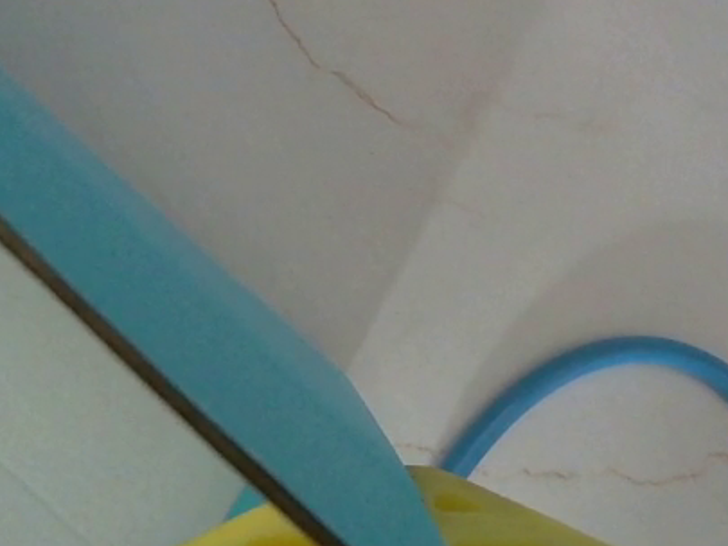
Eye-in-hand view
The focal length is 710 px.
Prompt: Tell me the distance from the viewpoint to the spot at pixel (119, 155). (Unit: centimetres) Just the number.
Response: 21.4

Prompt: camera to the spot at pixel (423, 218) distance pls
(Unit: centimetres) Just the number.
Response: 22.3

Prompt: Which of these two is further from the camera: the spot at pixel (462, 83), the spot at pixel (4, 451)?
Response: spot at pixel (462, 83)

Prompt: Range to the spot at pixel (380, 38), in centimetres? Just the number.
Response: 22.9

